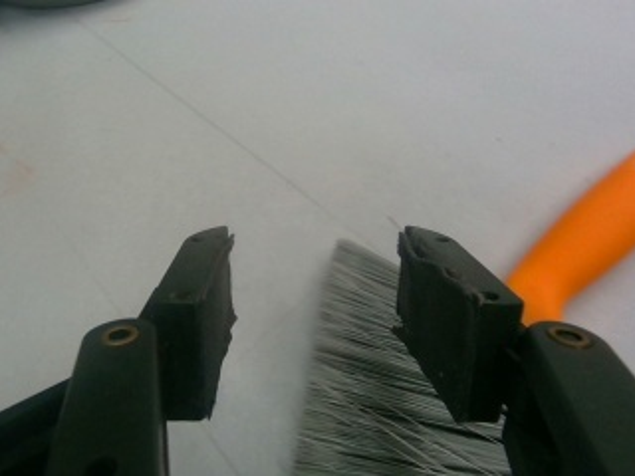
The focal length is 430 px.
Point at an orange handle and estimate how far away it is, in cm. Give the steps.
Pixel: (606, 223)
Opposite edges: (580, 199), (630, 249)
Apparent size = √((630 − 580)² + (249 − 199)²) = 71 px
Actual size ≈ 2.6 cm
Distance from the camera = focal length × actual size / apparent size = 430 × 2.6 / 71 = 15.7 cm
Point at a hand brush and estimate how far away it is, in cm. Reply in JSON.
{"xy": [381, 429], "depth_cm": 13.9}
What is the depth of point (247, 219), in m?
0.19
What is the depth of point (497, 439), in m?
0.13
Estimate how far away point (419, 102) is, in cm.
22.0
